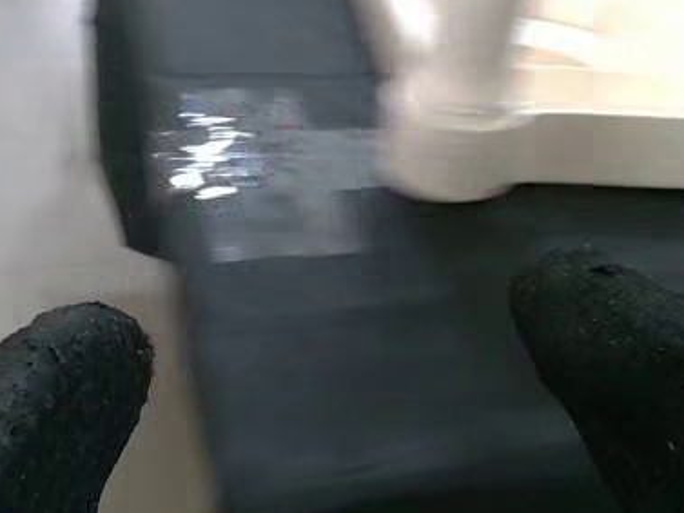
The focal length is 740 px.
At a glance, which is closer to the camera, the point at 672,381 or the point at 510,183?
the point at 672,381

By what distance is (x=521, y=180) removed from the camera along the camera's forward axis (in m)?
0.29

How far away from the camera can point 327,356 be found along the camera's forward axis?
212 mm

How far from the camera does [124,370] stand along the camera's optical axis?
0.09m

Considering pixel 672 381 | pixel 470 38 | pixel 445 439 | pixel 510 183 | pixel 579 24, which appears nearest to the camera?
pixel 672 381

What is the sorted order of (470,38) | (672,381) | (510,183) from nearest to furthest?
(672,381) → (470,38) → (510,183)

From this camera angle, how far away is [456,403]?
0.20 metres

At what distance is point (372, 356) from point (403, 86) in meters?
0.11

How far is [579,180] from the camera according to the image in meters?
0.29

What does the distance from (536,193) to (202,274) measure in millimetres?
140

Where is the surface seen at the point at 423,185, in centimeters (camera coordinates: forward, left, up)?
(27.6, -3.1, 2.7)

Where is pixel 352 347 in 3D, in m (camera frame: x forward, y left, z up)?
(0.216, -0.003, -0.026)

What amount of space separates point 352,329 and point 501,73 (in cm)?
10.1

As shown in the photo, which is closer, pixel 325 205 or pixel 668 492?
pixel 668 492

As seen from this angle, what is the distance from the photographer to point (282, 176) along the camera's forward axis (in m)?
0.29

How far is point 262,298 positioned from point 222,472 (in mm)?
63

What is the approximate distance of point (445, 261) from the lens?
253 millimetres

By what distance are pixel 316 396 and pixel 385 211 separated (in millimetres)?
98

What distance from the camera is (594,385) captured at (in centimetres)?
8.4

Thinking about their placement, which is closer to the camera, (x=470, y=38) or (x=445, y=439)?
(x=445, y=439)

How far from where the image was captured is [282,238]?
257 mm

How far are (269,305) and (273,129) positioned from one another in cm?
12.3

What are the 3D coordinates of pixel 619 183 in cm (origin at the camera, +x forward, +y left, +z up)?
(29.7, -11.1, 2.9)
